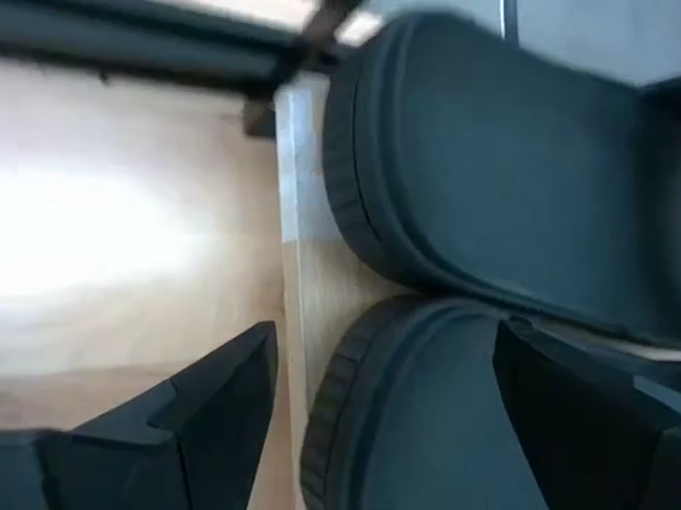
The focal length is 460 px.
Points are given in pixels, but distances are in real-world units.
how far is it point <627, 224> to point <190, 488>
Around 14.9 centimetres
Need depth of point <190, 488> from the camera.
Around 6.0 centimetres
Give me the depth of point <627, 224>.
Around 14.9 centimetres
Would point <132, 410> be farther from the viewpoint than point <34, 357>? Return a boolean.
False
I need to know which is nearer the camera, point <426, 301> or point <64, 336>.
Point <426, 301>
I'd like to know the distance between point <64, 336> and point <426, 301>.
Around 10.9 centimetres
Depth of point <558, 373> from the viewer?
Around 7.8 centimetres
